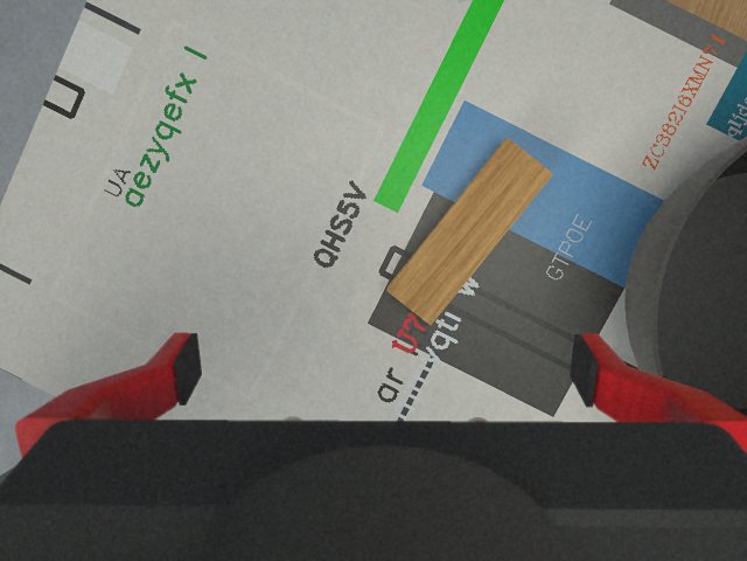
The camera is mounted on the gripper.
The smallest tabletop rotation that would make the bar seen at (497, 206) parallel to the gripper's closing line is 52 degrees.
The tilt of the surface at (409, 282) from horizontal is 0 degrees.
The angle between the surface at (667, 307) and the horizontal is 0 degrees.
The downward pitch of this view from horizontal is 84 degrees.
